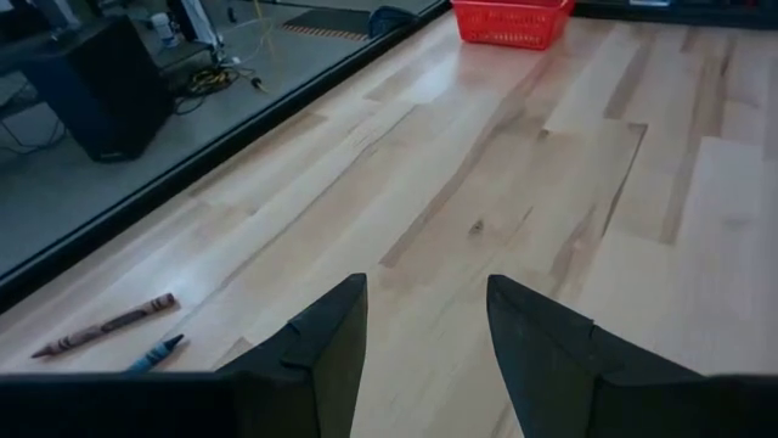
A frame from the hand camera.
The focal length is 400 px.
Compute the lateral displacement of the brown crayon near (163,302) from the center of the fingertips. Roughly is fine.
0.17 meters to the left
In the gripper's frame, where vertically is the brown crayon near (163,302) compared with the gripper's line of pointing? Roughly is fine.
0.09 meters down
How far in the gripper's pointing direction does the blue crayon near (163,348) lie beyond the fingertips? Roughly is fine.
0.11 meters
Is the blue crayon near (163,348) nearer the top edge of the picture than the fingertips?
No
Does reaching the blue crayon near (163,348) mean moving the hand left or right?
Left
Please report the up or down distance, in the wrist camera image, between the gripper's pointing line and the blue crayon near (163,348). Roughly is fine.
0.11 meters down
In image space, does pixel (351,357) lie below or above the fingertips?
Below
